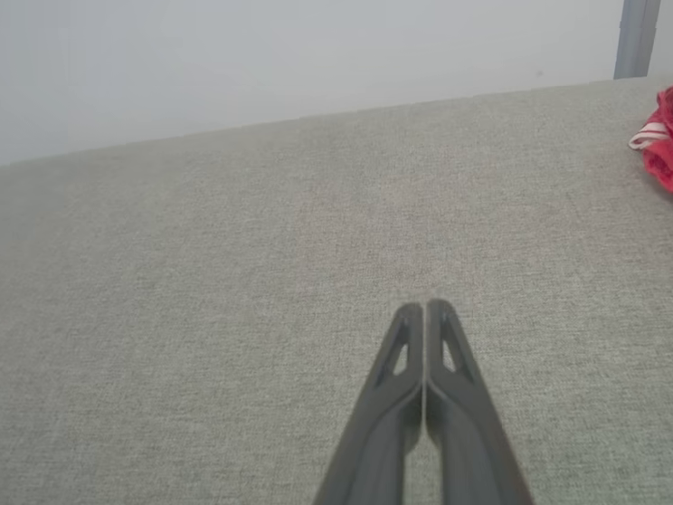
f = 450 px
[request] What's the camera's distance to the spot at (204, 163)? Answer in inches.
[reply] About 14.4 inches.
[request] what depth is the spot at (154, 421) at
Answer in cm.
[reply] About 19.8 centimeters.
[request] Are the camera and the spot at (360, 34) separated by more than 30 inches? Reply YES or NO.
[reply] NO.
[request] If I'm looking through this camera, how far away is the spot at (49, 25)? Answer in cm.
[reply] About 55.0 centimeters.
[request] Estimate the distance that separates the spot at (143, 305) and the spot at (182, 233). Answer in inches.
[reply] About 2.3 inches.
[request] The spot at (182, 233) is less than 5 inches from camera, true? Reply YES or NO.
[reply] NO.
